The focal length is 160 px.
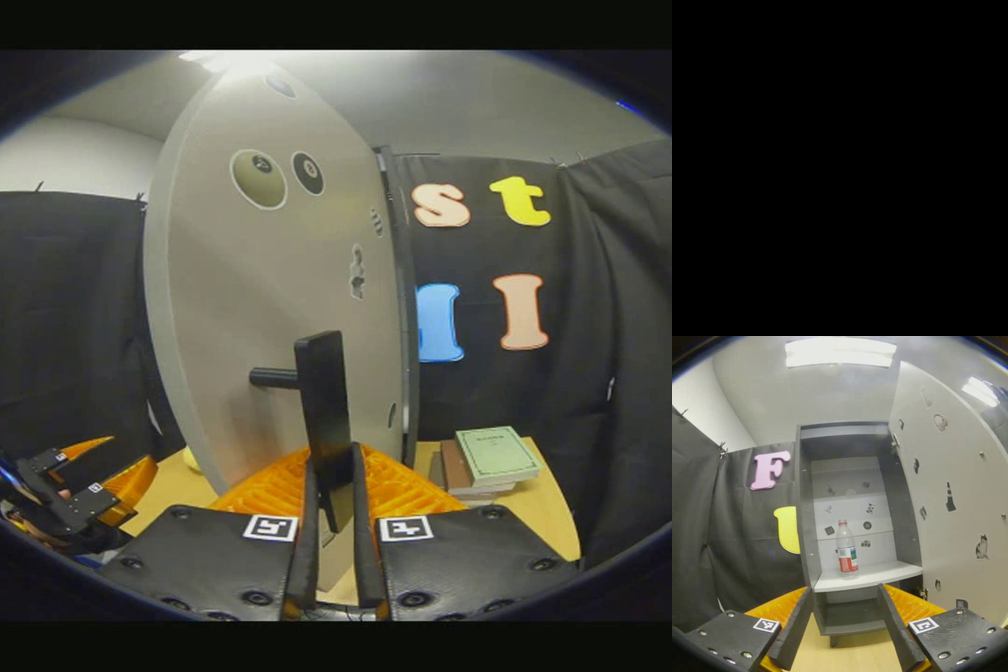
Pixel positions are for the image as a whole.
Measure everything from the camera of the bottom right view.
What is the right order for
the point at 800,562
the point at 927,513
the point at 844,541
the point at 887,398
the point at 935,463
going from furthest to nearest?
1. the point at 887,398
2. the point at 800,562
3. the point at 844,541
4. the point at 927,513
5. the point at 935,463

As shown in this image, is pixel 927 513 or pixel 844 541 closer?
pixel 927 513

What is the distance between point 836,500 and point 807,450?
31.0 centimetres

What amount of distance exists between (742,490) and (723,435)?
125.1 cm

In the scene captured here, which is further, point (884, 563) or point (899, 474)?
point (884, 563)

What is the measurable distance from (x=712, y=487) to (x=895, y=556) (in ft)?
4.236

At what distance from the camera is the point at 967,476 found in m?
0.224

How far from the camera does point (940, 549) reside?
328 millimetres

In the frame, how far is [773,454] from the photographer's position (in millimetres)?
1084

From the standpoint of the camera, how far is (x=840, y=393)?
1623 mm

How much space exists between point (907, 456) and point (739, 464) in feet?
3.819

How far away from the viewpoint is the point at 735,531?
0.809m

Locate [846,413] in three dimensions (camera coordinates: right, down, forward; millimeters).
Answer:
(78, -1566, 2024)

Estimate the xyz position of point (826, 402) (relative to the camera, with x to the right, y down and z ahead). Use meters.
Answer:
(-0.202, -1.618, 1.771)

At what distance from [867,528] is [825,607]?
46.7cm

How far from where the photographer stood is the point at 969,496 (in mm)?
223

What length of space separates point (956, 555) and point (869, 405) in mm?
2397

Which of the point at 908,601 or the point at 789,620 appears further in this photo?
the point at 908,601

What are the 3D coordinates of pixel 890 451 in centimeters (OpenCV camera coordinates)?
(22.1, -26.8, 63.7)

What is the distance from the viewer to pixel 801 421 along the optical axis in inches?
82.48

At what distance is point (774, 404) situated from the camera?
64.63 inches

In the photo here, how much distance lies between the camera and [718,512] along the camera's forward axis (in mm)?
823

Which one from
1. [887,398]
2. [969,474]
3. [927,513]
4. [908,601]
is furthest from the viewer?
[887,398]
